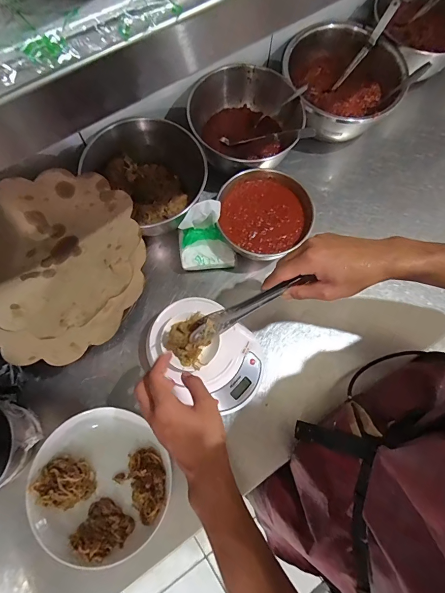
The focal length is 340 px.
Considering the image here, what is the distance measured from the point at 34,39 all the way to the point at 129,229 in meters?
0.297

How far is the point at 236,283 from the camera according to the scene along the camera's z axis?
24.49 inches

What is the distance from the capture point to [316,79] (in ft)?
2.332

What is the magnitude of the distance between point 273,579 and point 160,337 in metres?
0.319

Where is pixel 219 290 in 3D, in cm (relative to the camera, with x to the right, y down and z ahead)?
(-0.6, -1.2, 62.2)

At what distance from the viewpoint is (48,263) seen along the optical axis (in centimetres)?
50.0

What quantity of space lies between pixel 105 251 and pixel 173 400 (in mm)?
238

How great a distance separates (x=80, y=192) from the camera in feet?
1.687

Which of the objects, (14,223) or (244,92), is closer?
(14,223)

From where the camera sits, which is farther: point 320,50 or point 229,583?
point 320,50

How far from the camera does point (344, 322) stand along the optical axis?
0.754 m

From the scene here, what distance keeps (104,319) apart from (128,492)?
0.269 meters

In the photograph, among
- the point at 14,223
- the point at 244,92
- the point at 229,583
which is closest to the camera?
the point at 229,583

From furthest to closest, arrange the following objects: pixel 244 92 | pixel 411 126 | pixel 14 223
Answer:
pixel 411 126 → pixel 244 92 → pixel 14 223

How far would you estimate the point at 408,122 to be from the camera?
29.20 inches

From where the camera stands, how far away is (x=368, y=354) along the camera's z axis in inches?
29.98

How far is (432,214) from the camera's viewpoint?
66.9cm

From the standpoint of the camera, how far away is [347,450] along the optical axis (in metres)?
0.417

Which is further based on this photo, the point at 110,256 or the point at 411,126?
the point at 411,126

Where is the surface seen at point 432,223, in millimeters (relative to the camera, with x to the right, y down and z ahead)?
(413, -143, 664)

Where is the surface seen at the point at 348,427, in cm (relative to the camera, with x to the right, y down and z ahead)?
(15.8, 16.4, 42.1)

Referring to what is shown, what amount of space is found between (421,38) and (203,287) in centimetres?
69.4

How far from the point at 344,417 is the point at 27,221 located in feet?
1.715
